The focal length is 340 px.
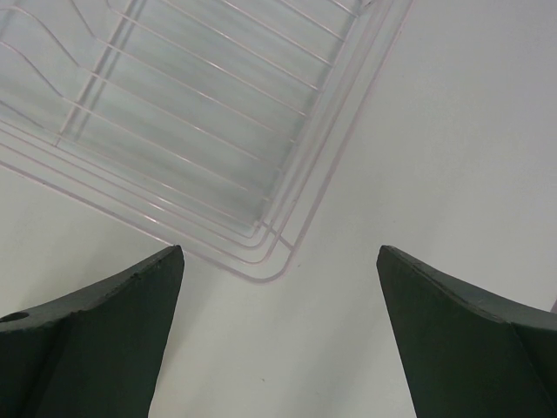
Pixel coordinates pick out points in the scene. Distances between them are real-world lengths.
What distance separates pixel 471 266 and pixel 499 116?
169mm

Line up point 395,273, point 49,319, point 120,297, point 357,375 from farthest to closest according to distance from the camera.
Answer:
point 357,375 > point 395,273 > point 120,297 > point 49,319

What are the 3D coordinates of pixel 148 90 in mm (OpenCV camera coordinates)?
(-125, -115, 328)

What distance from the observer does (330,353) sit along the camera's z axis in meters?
0.356

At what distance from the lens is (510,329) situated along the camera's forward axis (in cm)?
6.3

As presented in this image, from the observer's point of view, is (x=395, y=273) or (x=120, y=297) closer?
(x=120, y=297)

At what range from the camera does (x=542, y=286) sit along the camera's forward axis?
0.390 m

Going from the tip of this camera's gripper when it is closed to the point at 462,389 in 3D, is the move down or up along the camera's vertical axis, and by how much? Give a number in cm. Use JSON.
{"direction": "down", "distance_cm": 2.8}

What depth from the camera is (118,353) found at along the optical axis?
93mm

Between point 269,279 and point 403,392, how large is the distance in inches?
7.69

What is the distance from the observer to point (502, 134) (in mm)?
376

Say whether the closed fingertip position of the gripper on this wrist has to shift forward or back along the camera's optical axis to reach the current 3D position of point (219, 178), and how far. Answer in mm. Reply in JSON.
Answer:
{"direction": "forward", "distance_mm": 189}

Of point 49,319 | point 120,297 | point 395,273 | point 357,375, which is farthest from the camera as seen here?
point 357,375

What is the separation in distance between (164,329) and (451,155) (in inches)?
13.66

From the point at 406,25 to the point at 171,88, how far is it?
25.1cm

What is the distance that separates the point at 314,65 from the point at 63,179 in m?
0.267

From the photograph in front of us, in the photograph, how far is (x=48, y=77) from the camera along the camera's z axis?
1.036 ft

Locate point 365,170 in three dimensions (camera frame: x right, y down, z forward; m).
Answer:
(0.089, -0.041, 0.355)

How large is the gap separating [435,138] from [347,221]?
0.131 m

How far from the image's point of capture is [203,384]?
0.342m

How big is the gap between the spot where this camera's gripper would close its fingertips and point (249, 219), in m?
0.196

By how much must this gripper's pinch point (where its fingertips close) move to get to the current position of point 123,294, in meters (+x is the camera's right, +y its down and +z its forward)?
(-0.042, 0.007, -0.054)

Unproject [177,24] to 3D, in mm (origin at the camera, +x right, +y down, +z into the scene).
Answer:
(-98, -178, 328)

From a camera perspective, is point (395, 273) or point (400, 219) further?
point (400, 219)

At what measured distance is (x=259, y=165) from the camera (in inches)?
13.52

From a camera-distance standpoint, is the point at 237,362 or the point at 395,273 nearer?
the point at 395,273

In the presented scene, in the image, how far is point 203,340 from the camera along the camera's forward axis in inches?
13.40
